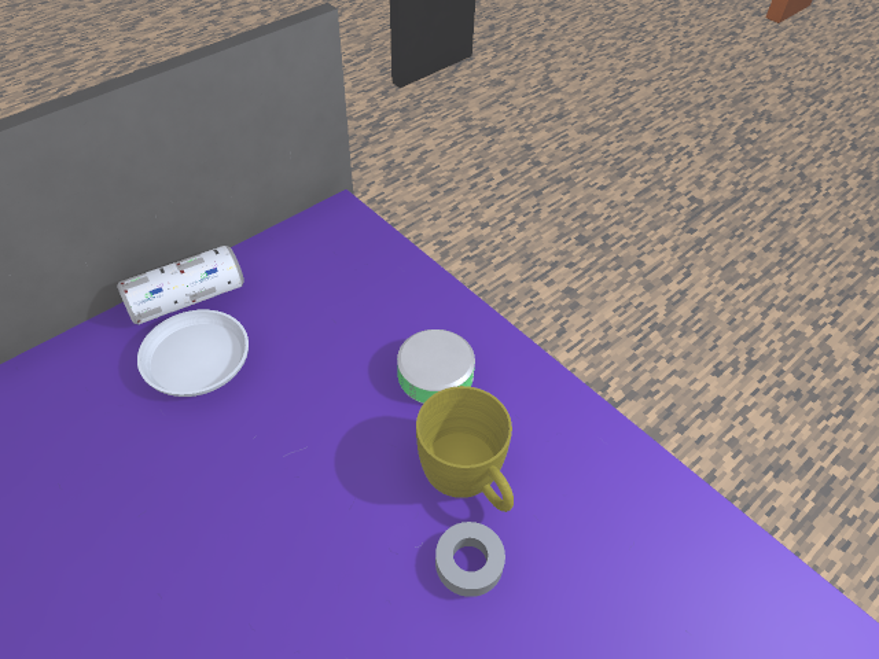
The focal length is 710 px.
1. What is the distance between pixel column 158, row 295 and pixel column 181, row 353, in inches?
2.8 inches.
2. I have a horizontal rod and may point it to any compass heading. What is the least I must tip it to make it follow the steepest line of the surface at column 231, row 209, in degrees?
90 degrees.
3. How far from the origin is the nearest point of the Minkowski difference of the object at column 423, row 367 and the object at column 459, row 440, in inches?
1.1 inches.
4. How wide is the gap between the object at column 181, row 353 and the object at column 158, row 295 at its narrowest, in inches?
0.4 inches.
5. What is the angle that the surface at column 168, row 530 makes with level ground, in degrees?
0 degrees.
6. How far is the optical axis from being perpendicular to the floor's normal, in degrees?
50 degrees.
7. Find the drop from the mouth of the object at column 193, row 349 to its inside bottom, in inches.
0.5 inches.
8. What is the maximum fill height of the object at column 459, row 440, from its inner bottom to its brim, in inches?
2.8 inches.
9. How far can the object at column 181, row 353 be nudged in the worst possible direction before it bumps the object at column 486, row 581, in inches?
11.4 inches.
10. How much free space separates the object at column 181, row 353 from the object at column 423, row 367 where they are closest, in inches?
6.6 inches.
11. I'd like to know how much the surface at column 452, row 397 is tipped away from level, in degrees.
88 degrees.
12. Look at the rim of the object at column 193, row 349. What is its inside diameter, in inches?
4.5 inches.
